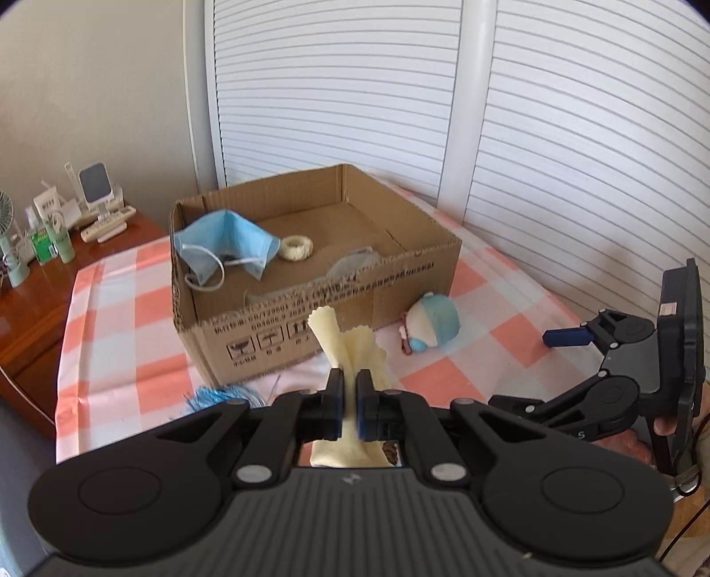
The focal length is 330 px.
the spot at <509, 247> observed depth = 48.4 cm
sensor-to-box at pixel <400, 284> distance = 28.2 cm
depth to the worktop at pixel <133, 311> = 32.0 cm
more remote of the spot at <333, 415> and the spot at <369, 262> = The spot at <369, 262>
